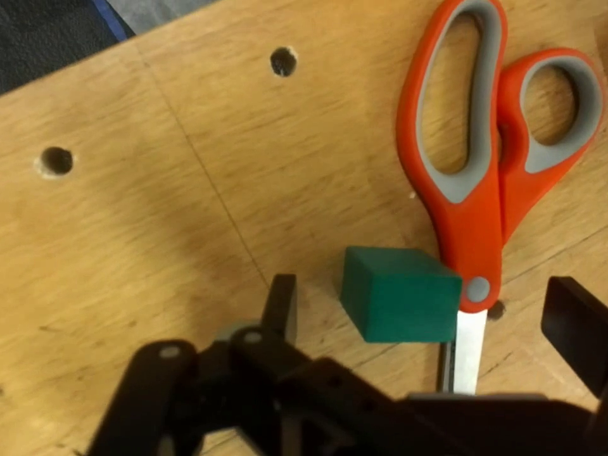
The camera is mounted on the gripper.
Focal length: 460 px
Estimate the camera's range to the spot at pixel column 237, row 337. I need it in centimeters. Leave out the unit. 11.5
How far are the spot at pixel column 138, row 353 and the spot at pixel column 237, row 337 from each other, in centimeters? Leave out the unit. 2.2
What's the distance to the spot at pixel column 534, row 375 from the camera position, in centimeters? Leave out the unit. 20.4
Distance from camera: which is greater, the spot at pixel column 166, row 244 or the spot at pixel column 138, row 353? spot at pixel column 166, row 244
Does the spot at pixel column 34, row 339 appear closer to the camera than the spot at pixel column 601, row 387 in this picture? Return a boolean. False
